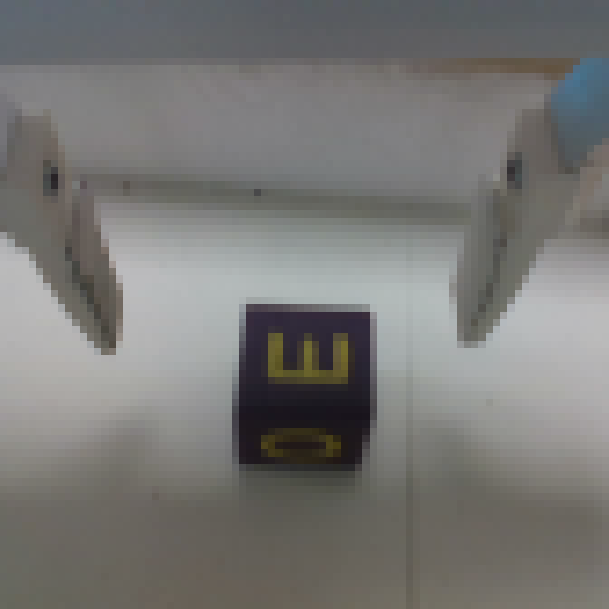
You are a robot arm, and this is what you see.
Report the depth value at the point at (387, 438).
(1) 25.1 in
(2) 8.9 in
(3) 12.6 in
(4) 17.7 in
(2) 8.9 in
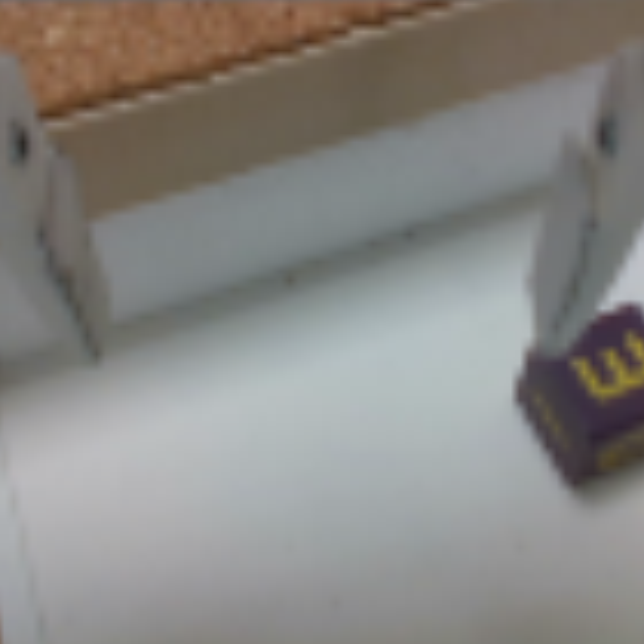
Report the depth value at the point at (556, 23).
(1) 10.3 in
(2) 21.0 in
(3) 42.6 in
(1) 10.3 in
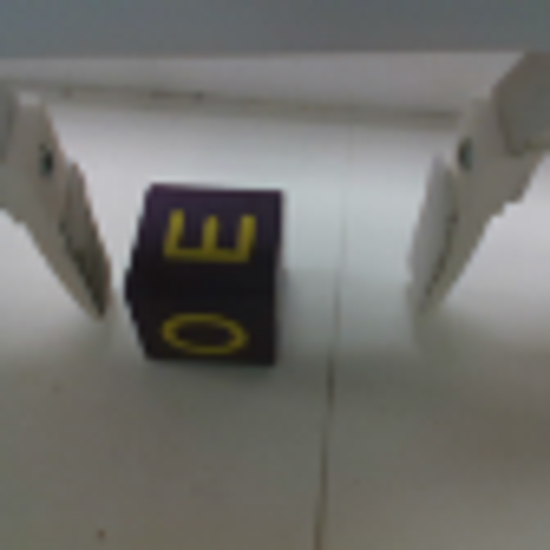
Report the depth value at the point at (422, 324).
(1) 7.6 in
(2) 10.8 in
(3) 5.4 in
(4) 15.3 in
(1) 7.6 in
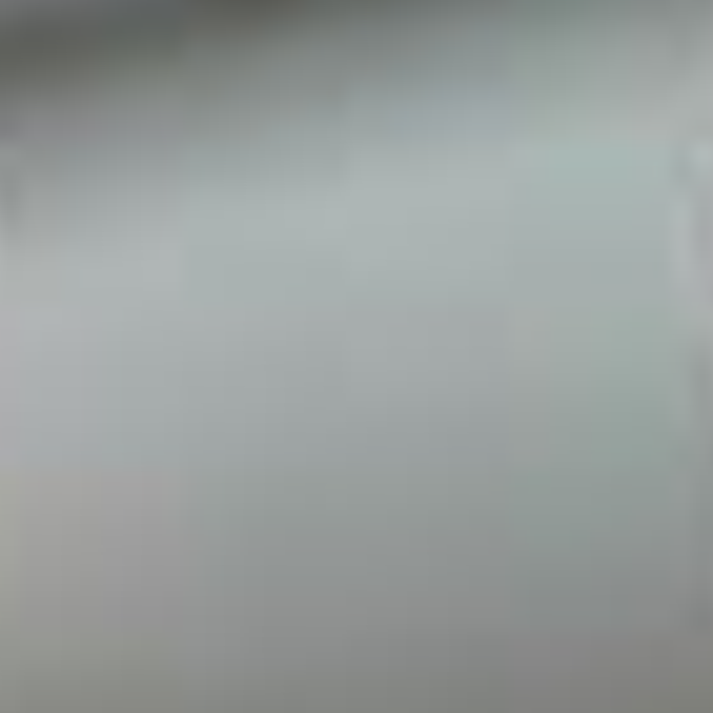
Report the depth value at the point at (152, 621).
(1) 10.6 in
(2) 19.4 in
(1) 10.6 in
